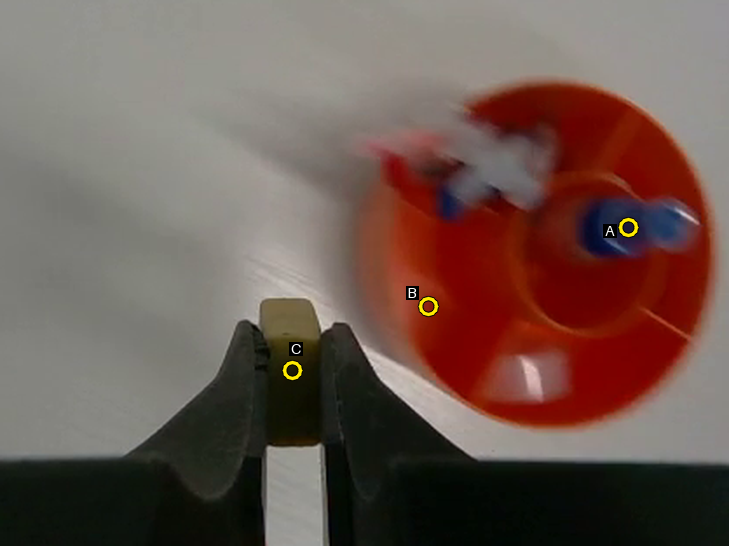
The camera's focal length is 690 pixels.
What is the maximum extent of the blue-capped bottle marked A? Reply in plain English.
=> Around 4.1 centimetres, longest side.
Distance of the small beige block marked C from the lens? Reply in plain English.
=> Somewhere near 12.6 centimetres.
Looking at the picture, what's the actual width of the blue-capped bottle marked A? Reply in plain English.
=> My estimate is 1.9 centimetres.
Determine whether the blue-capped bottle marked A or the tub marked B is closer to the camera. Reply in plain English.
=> The blue-capped bottle is nearer the lens.
